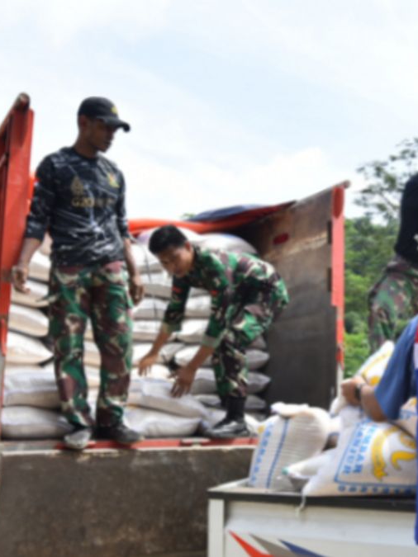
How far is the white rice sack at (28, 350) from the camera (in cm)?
414.5
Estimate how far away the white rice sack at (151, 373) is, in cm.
444.5
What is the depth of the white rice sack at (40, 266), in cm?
450.0
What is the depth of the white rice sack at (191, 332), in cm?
475.8
